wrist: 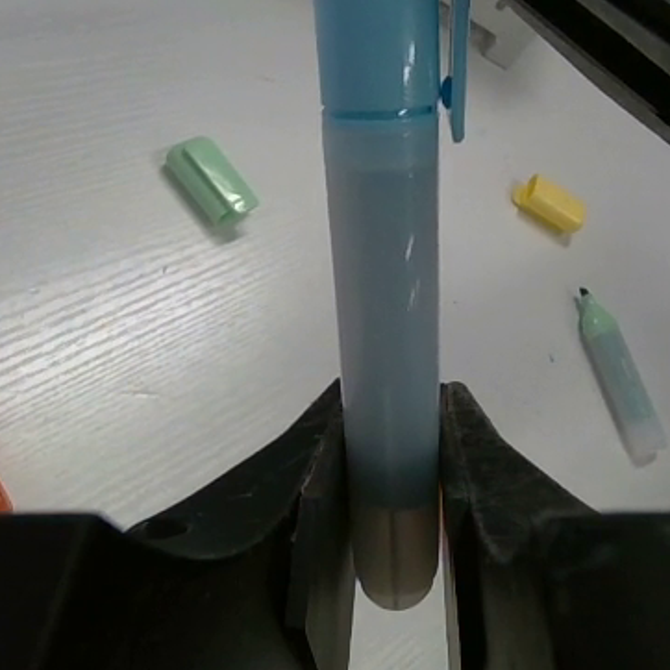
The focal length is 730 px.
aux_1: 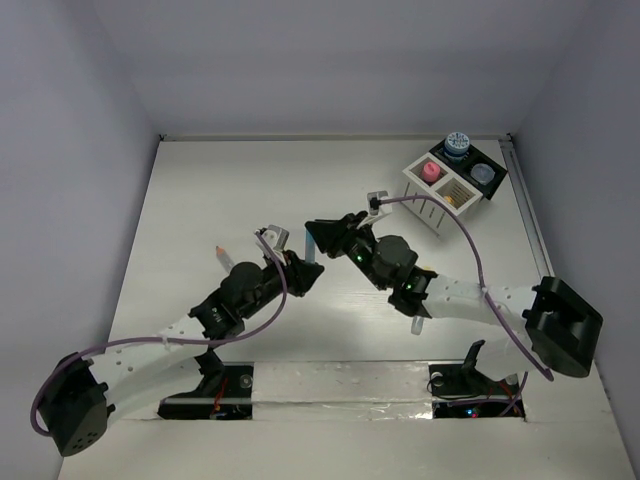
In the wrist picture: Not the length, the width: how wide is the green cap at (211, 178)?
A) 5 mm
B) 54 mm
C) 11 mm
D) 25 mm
D
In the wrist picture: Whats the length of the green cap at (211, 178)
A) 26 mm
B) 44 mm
B
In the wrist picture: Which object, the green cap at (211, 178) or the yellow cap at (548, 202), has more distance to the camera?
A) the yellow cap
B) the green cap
A
